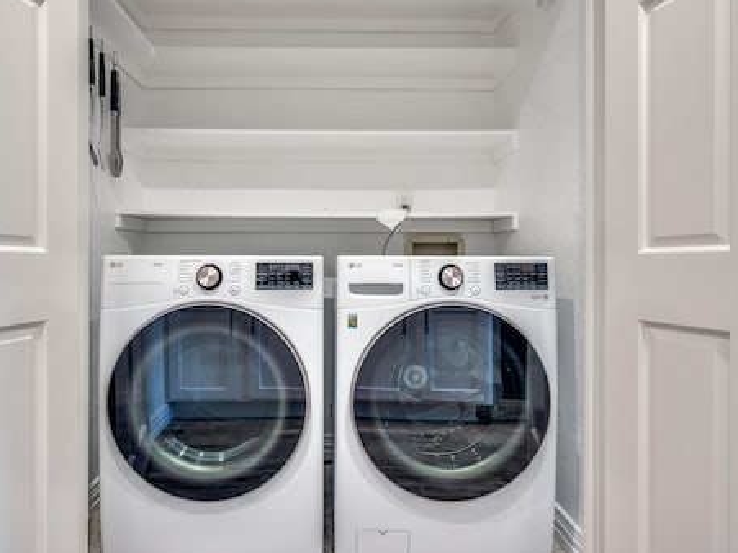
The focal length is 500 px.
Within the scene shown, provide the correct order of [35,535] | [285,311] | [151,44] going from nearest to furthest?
[35,535] < [285,311] < [151,44]

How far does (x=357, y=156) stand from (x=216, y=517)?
1531mm

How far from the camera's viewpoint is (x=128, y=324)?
1.39 m

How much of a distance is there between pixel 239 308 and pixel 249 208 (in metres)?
0.92

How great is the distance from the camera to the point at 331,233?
2.26m

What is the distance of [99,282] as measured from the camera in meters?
1.74

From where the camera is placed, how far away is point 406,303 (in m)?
1.47

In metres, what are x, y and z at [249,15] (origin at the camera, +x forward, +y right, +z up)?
(2.10, -0.52, 1.14)

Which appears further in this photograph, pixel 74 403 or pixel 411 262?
pixel 411 262

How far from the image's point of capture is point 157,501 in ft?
4.70

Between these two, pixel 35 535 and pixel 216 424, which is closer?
pixel 35 535

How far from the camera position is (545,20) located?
1.76 metres

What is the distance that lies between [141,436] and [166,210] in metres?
1.03

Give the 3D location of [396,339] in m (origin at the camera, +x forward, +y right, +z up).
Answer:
(1.48, 0.08, -0.18)

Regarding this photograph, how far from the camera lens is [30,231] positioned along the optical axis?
3.35 ft

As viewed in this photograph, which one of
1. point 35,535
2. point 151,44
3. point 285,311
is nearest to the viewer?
point 35,535

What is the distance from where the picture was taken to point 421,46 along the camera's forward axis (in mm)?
2213

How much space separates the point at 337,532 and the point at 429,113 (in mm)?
1730

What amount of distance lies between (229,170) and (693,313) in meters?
1.82

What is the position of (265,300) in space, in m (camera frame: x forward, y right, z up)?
(1.43, -0.30, -0.07)

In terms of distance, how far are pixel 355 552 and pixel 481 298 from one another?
2.74 feet

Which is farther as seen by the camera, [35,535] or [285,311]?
[285,311]

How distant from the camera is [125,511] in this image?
1432mm
